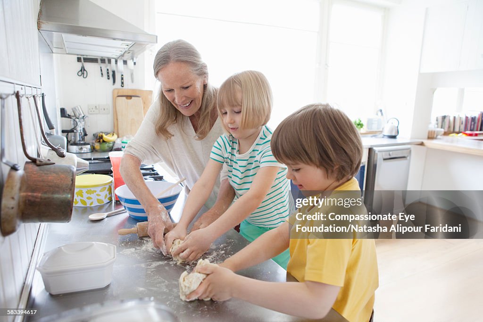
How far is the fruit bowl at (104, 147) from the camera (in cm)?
246.9
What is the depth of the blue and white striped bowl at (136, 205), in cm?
116.2
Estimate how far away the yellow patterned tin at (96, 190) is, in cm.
128.1
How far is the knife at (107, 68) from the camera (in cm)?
264.5
